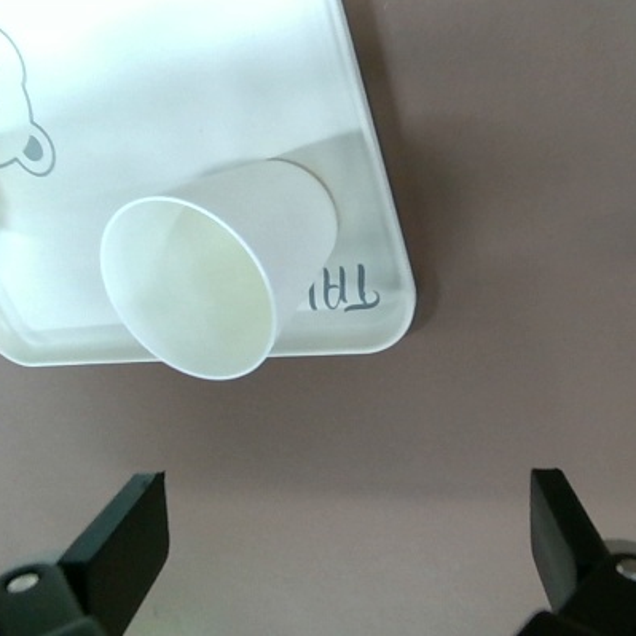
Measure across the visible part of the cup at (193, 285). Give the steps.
Real size: about 9.8 cm
Edge pixels: (116, 311), (336, 238)
Apparent size = sqrt((336 - 116)^2 + (311 - 238)^2) = 232 px
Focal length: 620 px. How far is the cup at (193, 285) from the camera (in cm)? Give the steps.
Distance from the camera = focal length * real size / apparent size = 620 * 9.8 / 232 = 26.2 cm
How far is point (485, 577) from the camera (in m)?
0.360
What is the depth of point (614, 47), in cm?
22.7
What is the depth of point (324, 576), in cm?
41.0
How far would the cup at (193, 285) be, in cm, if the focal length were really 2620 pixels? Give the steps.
Distance from the camera = focal length * real size / apparent size = 2620 * 9.8 / 232 = 110.7 cm
